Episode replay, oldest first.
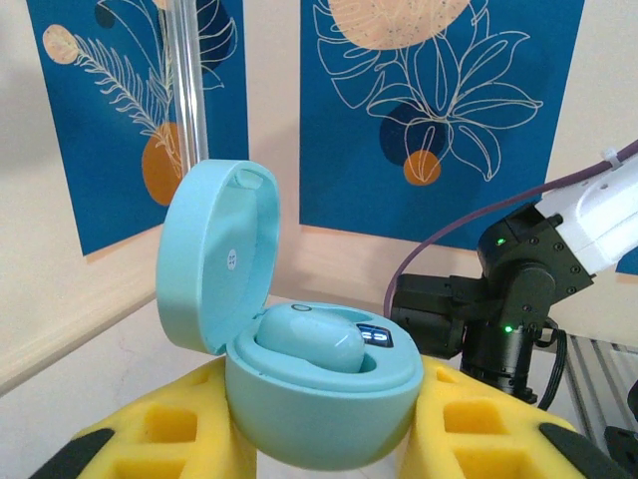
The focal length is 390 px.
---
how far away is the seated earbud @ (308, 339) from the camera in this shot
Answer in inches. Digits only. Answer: 3.0
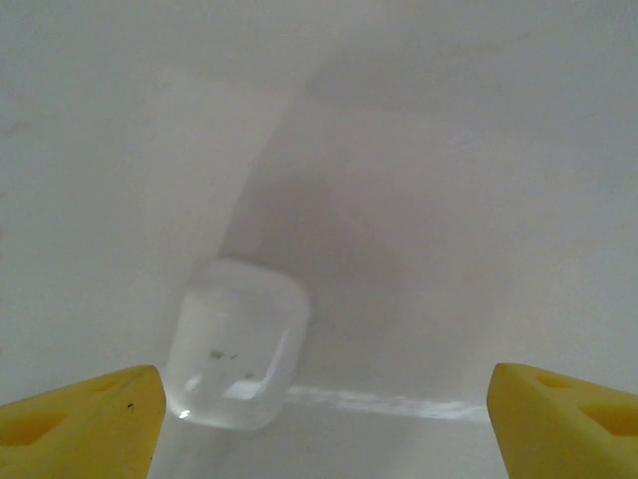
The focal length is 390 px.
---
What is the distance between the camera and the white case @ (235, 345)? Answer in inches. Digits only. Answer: 5.2
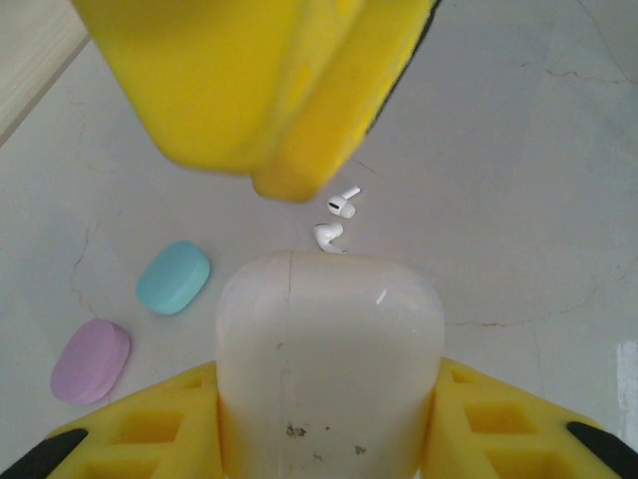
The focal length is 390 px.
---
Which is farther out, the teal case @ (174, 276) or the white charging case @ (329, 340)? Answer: teal case
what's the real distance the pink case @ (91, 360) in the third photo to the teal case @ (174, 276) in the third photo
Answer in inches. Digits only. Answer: 3.1
